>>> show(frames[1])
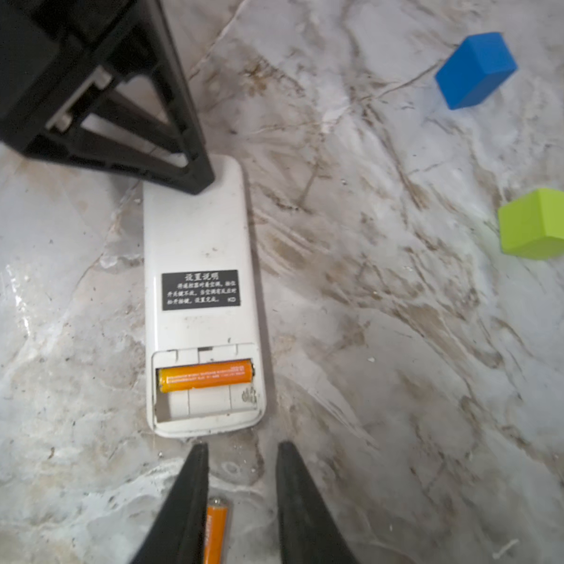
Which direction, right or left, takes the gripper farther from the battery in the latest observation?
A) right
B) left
A) right
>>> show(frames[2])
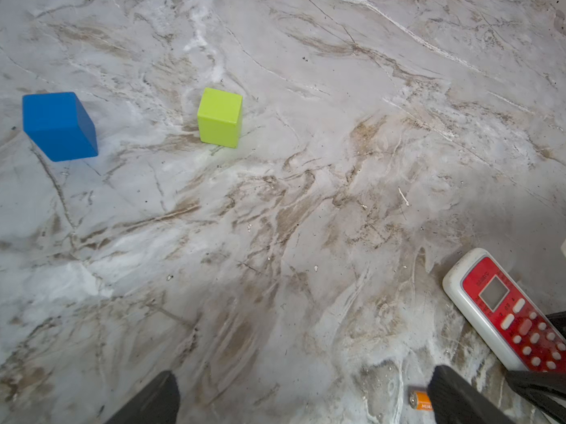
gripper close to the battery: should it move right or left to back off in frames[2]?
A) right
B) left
B) left
